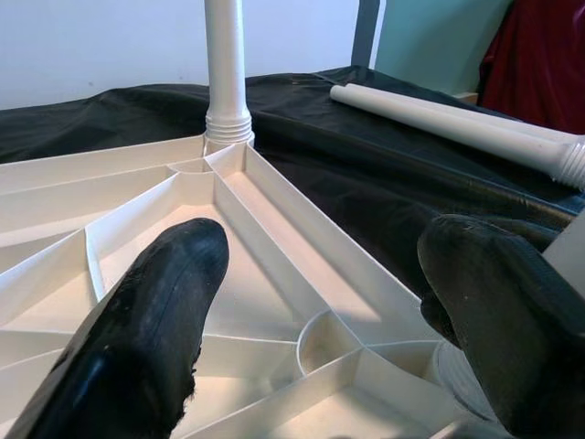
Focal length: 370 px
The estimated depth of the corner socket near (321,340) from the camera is 20.0 cm.
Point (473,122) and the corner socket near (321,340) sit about 33.4 cm from each other.
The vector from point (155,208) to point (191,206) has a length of 3.4 cm.
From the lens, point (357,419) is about 16.9 cm away.
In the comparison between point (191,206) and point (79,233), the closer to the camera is point (79,233).
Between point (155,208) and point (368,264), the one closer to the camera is point (368,264).
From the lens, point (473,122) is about 41.7 cm away.
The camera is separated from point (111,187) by 29.1 cm.
